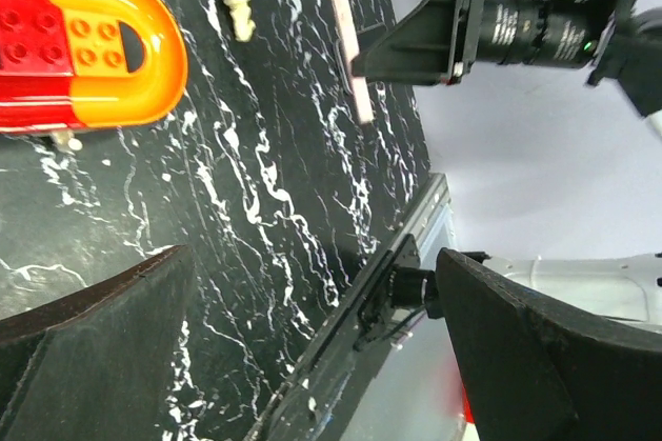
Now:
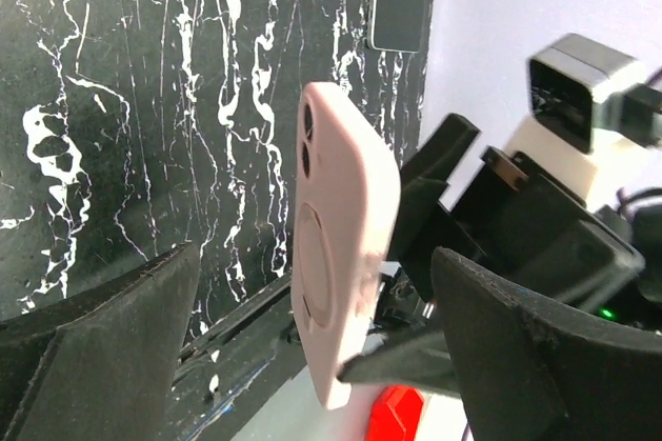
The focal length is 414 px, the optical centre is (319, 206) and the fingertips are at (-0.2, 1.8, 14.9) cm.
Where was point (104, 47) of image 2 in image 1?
[161, 221]
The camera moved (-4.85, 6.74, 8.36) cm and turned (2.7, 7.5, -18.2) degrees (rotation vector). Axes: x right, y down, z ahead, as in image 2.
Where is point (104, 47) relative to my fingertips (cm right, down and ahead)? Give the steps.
Same point in image 1: (161, 221)
Lens distortion: small
Without the rotation = (161, 221) rotated by (-2.7, -7.5, 18.2) degrees = (96, 180)
Disparity in y = 180 - 47 = 133 px
Pixels from centre = 180 - 206 = -26 px
Depth = (focal length * move down - pixels from centre * move ahead) / disparity = (414 * 6.74 - (-26) * 8.36) / 133 = (2790.36 - (-217.36)) / 133 = 3007.72 / 133 = 22.6 cm
Right of the camera ~ -11.9 cm
Down from the camera ~ -8.8 cm
Offset = (right, down, depth) - fingertips = (-11.9, -8.8, 22.6) - (-0.2, 1.8, 14.9) = (-11.7, -10.6, 7.7) cm
Is that point where the fingertips would close? no
